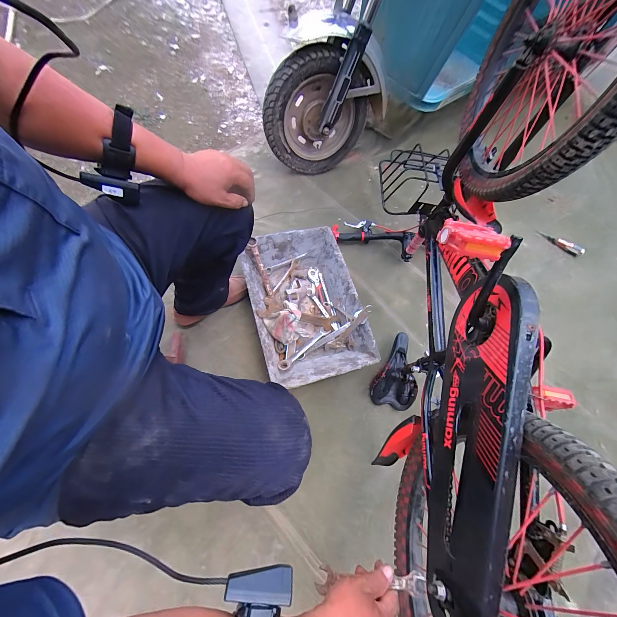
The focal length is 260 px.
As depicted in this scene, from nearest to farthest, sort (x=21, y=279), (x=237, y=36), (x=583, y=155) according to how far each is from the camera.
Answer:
(x=21, y=279) < (x=583, y=155) < (x=237, y=36)

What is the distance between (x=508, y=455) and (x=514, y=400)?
0.065m

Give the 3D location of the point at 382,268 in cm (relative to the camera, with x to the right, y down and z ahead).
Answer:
(28.8, -15.6, 103.3)

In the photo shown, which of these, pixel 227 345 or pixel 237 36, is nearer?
pixel 227 345

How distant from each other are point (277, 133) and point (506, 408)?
1066mm

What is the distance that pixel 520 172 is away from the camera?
0.459m

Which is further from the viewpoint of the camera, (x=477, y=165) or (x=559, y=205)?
(x=559, y=205)

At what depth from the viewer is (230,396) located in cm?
35.3

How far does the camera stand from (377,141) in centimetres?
123.0

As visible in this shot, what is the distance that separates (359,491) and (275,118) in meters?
1.213

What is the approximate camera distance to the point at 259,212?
1.016 metres

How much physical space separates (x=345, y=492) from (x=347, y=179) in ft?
3.691

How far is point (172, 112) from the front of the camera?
1236mm

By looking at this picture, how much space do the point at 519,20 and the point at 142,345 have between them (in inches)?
36.47

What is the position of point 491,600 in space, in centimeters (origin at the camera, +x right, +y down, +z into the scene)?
(20.9, 33.5, 30.3)

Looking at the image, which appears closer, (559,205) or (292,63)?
(292,63)

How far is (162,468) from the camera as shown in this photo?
30.3 centimetres

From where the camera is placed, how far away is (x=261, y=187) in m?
1.059

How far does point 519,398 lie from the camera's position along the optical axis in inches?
12.99

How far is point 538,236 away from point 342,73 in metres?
0.962

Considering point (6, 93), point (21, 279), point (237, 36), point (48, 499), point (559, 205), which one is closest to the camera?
point (21, 279)

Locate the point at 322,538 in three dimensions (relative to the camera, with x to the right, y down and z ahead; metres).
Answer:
(0.034, 0.570, 0.657)

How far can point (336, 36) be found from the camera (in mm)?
795
